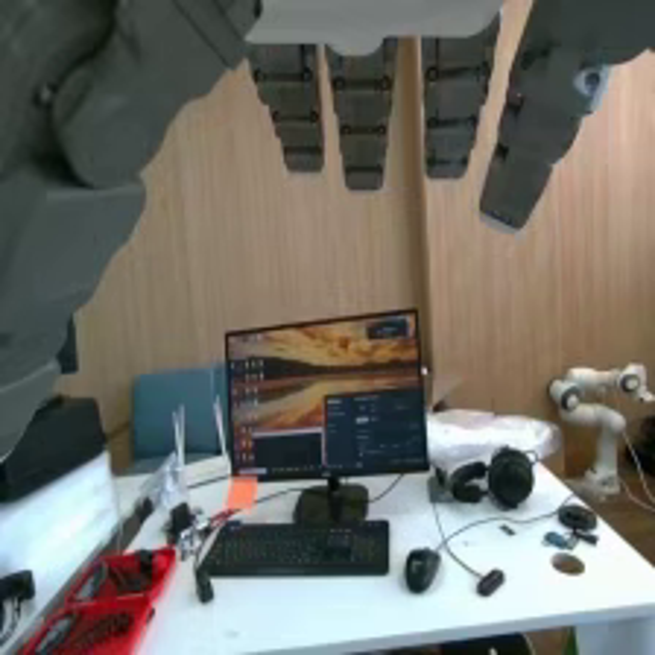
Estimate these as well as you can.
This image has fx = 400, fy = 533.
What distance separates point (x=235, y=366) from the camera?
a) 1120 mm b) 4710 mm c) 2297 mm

a

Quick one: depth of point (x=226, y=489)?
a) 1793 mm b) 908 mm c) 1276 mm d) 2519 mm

c

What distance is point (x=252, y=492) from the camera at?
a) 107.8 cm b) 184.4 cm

a

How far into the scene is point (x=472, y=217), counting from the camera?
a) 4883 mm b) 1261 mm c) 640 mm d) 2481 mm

d

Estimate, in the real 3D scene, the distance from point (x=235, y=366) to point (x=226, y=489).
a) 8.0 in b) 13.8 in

b

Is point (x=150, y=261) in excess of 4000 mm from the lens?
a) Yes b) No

b

